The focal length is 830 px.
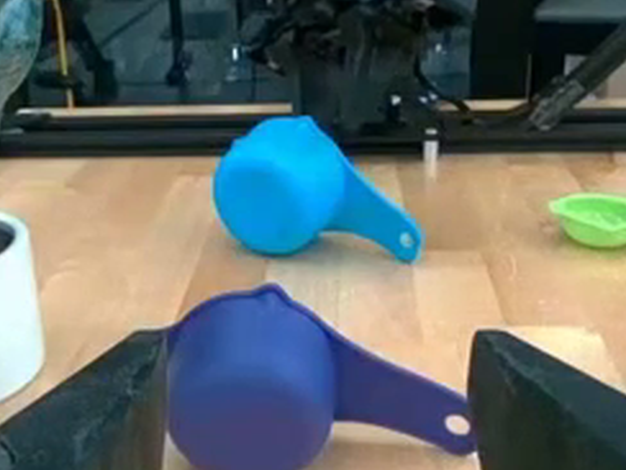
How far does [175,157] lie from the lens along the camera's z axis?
77.0 centimetres

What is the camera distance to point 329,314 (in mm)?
497

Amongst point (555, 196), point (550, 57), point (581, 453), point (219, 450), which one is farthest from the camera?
point (550, 57)

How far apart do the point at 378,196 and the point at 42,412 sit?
1.579 ft

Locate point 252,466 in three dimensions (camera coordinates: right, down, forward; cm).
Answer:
(-2.6, 9.5, 34.4)

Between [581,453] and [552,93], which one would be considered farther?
[552,93]

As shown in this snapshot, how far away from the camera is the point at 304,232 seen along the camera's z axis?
1.773ft

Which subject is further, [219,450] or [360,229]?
[360,229]

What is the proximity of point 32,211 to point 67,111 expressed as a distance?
241 millimetres

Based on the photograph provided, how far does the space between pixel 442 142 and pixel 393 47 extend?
20.4 centimetres

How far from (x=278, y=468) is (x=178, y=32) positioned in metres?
3.09

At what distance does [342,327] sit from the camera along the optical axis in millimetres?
484

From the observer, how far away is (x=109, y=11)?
3.22 m

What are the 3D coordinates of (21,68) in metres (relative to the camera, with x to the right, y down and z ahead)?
(-0.134, -0.076, 0.367)

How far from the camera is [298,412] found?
33.4 cm

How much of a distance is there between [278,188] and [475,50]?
26.89 inches

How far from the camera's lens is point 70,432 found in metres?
0.07

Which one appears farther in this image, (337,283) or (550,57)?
(550,57)

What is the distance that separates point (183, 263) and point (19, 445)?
496 mm

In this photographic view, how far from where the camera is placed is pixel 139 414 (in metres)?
0.09

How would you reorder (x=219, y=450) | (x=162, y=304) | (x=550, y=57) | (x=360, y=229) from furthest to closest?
(x=550, y=57)
(x=360, y=229)
(x=162, y=304)
(x=219, y=450)

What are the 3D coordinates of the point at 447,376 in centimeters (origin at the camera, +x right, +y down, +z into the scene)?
(6.8, 7.2, 43.6)

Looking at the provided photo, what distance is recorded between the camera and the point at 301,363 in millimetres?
338
